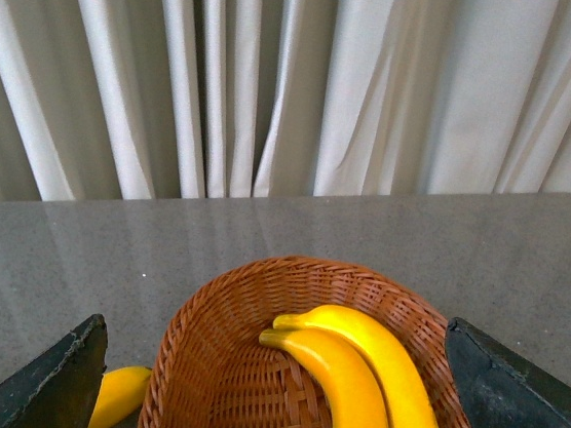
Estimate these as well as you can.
Relative to the gripper, the wicker basket at (x=213, y=397) is on the left.
Along the tool axis, the wicker basket at (x=213, y=397) sits beyond the tool tip by 0.153 m.
For the jaws to point directly at the wicker basket at (x=213, y=397), the camera frame direction is down.
